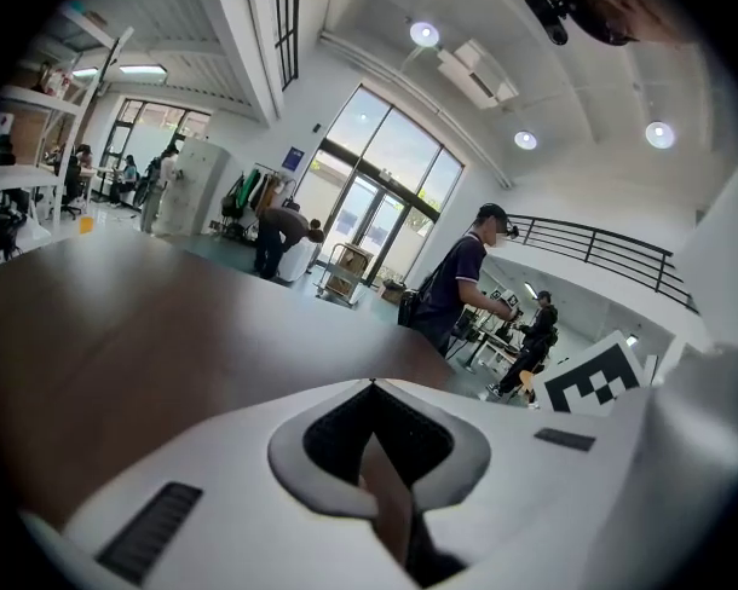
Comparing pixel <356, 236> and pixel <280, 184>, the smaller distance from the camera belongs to pixel <280, 184>.
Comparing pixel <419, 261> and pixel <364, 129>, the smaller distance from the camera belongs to pixel <364, 129>.
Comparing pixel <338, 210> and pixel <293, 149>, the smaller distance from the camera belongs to pixel <293, 149>.
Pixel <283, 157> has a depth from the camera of 2.91 m.
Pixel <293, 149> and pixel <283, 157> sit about 0.26 m from each other.
